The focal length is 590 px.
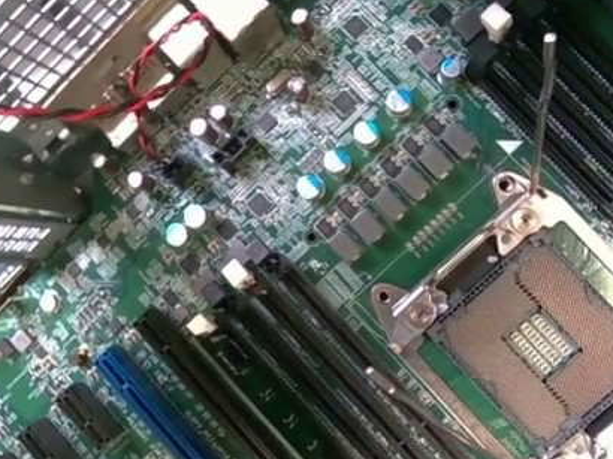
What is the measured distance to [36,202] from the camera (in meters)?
0.192

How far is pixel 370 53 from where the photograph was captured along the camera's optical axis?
0.685ft

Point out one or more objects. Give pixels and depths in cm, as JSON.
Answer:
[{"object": "open CPU socket", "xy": [538, 347], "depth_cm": 19.6}]

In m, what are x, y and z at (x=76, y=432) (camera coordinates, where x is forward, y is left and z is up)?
(0.218, 0.087, -0.077)

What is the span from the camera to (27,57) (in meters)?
0.165

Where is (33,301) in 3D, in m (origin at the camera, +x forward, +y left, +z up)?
(0.223, 0.104, -0.027)

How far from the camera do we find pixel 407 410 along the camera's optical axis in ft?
0.645

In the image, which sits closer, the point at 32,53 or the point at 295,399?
the point at 32,53

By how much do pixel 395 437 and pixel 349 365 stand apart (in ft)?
0.095

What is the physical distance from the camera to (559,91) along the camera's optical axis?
196 millimetres

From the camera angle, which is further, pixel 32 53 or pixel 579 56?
pixel 579 56

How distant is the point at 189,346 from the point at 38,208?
0.226 feet

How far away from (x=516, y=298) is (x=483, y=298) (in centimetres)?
1.1

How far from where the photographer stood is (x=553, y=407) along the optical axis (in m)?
0.192

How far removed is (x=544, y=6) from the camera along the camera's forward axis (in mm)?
187

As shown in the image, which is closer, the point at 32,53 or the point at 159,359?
the point at 32,53

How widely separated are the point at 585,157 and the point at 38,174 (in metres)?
0.185

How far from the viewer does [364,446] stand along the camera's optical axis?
19.8cm
